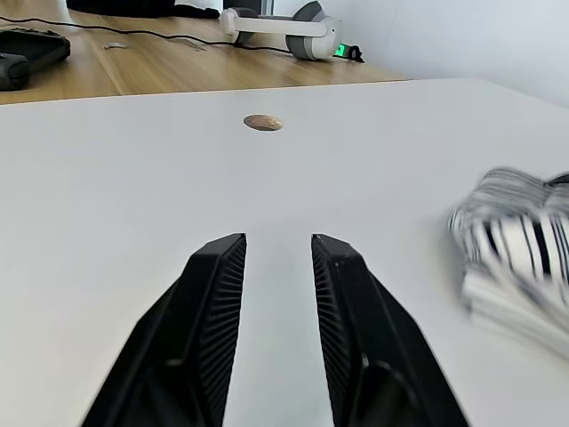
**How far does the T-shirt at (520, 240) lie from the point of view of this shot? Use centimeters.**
Around 15.6 cm.

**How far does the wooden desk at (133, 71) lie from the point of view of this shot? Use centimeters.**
Around 40.2 cm.

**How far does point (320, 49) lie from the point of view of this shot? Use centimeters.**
Around 63.2 cm.

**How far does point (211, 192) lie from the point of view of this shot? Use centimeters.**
Around 20.6 cm.

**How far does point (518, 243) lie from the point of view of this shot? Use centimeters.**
Around 15.6 cm.

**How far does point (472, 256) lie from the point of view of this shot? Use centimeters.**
Around 16.9 cm.

